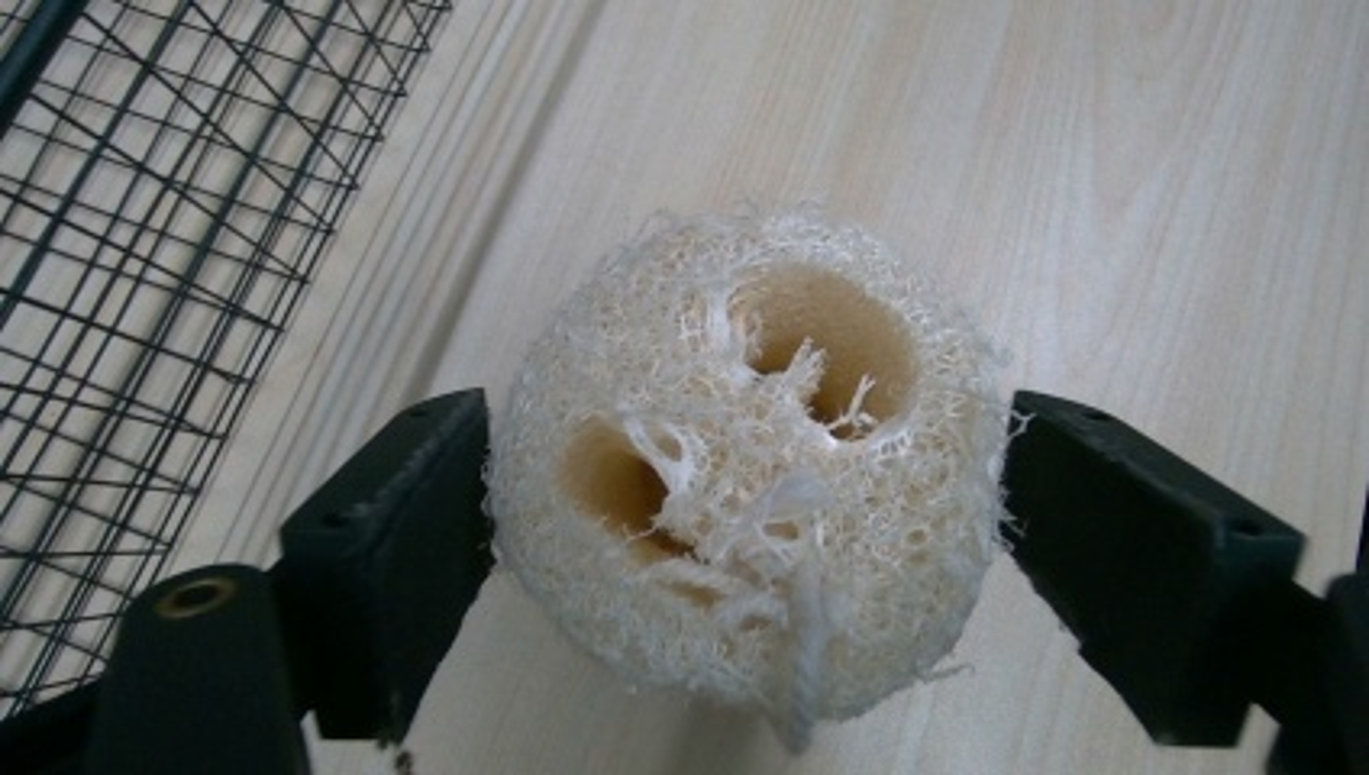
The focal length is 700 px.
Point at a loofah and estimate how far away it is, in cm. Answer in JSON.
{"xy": [747, 508], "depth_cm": 7.7}
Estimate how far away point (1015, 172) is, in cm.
17.2
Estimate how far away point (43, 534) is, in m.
0.15
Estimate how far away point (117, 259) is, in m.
0.17
